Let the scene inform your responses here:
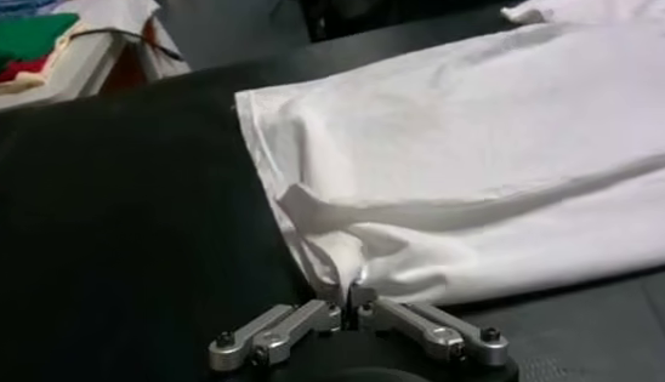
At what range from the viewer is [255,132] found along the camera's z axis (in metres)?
0.361

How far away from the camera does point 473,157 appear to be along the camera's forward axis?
0.987 ft

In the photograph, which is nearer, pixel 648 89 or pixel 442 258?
pixel 442 258

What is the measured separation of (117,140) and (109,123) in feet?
0.145

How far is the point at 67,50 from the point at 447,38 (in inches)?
24.04

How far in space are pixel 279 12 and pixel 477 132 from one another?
3.199 metres

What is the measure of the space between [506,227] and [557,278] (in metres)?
0.046

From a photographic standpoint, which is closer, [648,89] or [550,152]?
[550,152]

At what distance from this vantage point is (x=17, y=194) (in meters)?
0.377

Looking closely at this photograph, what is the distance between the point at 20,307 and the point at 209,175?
0.168 metres

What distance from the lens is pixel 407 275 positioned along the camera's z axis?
0.805ft

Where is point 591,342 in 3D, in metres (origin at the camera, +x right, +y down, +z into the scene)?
(0.136, 0.079, 0.206)

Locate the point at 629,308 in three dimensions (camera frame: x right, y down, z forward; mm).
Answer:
(162, 64, 216)

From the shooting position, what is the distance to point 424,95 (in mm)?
377

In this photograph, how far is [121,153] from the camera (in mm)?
404

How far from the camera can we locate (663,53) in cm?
37.6

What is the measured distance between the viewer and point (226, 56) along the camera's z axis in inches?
106.30

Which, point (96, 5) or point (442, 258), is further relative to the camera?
point (96, 5)

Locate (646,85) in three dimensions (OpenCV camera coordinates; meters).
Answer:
(0.268, -0.090, 0.341)

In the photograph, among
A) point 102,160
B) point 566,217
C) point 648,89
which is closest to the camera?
point 566,217

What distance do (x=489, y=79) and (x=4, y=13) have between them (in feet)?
3.044

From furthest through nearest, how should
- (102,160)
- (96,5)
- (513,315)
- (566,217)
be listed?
(96,5) → (102,160) → (566,217) → (513,315)

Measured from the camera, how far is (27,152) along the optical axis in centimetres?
43.3
